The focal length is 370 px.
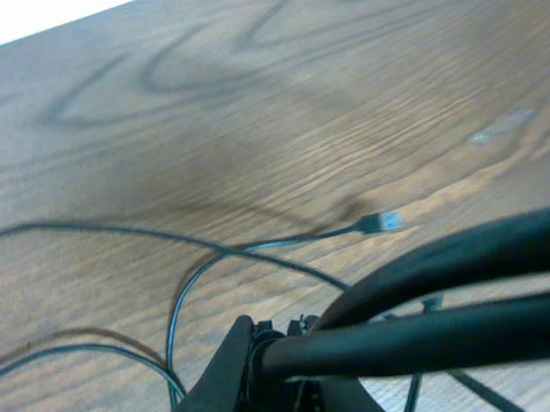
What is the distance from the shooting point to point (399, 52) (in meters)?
0.389

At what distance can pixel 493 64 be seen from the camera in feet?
1.289

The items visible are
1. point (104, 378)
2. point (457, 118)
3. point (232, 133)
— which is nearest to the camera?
point (104, 378)

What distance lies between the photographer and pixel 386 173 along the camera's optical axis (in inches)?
13.48

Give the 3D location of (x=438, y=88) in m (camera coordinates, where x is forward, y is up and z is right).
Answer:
(0.378, 0.121, 0.168)

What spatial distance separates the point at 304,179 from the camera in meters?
0.335

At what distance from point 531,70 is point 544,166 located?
4.53 inches

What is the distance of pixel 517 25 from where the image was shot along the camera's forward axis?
0.414 metres

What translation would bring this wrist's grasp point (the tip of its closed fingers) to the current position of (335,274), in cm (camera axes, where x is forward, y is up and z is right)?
(21.4, -2.3, 4.9)

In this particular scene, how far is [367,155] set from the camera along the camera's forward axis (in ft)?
1.139

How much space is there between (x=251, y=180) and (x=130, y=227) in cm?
10.9

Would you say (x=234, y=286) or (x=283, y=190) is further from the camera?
(x=283, y=190)

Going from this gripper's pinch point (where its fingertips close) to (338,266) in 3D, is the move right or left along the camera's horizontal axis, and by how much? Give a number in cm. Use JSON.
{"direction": "right", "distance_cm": 5.3}

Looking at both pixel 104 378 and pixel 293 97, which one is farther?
pixel 293 97

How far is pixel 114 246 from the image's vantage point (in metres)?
0.305

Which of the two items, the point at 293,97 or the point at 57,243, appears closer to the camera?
the point at 57,243

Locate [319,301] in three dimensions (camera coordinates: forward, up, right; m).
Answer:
(0.301, -0.077, 0.036)

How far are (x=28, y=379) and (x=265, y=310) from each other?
178 millimetres

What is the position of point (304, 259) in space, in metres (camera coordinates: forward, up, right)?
(0.312, -0.045, 0.024)

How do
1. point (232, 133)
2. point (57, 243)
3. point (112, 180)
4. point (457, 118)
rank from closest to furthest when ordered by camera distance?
point (57, 243), point (112, 180), point (232, 133), point (457, 118)

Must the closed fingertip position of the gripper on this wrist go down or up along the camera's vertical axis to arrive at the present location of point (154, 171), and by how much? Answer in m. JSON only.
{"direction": "up", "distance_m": 0.064}

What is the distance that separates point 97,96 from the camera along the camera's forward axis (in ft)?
1.142

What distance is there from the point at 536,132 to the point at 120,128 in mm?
406

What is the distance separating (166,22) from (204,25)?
3.8 centimetres

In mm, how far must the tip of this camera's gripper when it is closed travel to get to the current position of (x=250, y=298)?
208

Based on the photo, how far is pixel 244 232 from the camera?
316 mm

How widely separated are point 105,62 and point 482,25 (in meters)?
0.405
